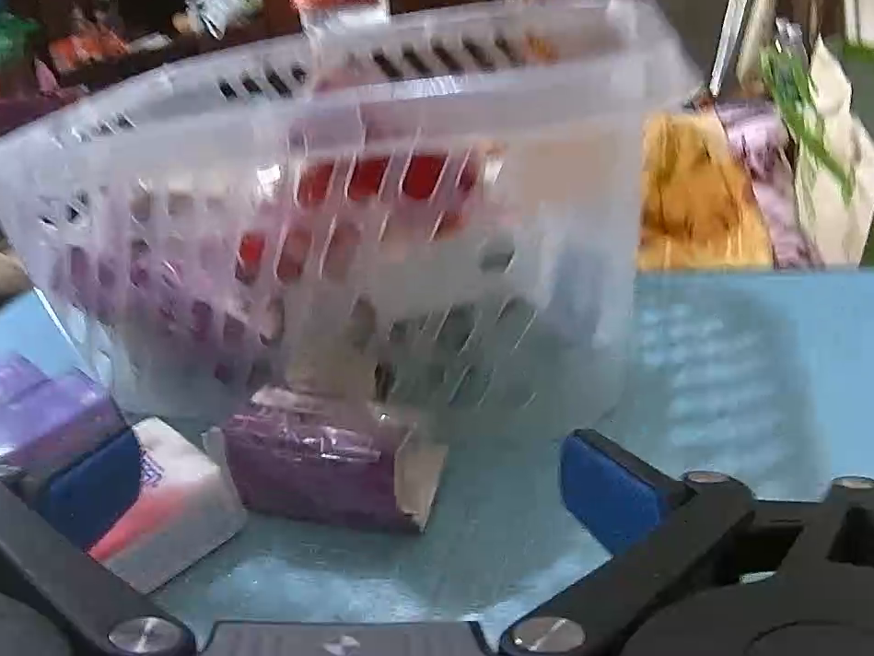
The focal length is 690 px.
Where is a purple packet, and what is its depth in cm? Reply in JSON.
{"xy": [321, 460], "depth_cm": 20.1}
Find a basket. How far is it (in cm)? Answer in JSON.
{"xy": [403, 210], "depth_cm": 19.4}
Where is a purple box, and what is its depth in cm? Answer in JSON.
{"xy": [71, 405], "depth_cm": 24.1}
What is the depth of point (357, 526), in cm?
20.7
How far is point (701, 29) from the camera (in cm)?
222.8
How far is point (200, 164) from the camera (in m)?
0.194
